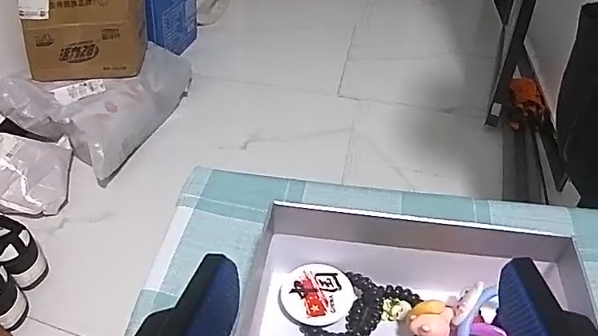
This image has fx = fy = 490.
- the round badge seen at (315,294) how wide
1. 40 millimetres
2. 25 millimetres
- 1
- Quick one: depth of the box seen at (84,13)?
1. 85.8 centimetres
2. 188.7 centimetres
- 1
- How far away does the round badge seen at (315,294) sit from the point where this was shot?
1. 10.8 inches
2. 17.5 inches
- 1
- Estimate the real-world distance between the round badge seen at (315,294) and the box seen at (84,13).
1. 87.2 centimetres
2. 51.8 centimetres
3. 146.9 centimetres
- 1
